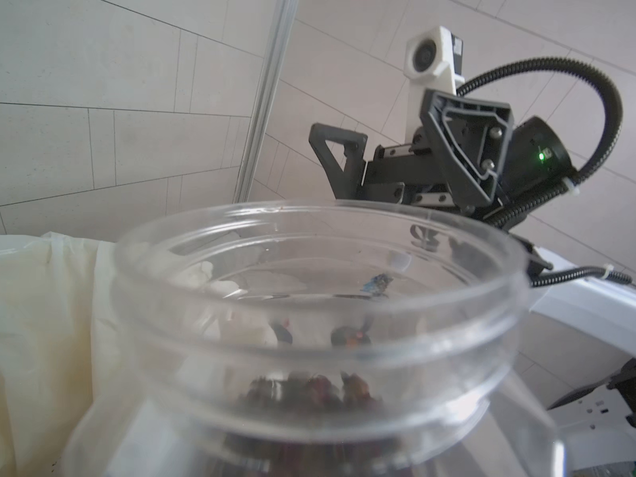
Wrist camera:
How far from the camera would you say point (396,184) is?
1. 26.0 centimeters 2. 8.8 centimeters 3. 15.1 centimeters 4. 44.7 centimeters
1
Which is closest to the camera between point (70,330) and point (215,193)?
1. point (215,193) 2. point (70,330)
2
Hey, which is nearer the camera, point (76,72) or point (337,171)?
1. point (337,171) 2. point (76,72)
1
How much extra depth does point (132,146) have over point (404,396)?
1. 14.0 centimeters 2. 6.6 centimeters 3. 29.8 centimeters 4. 3.1 centimeters
3
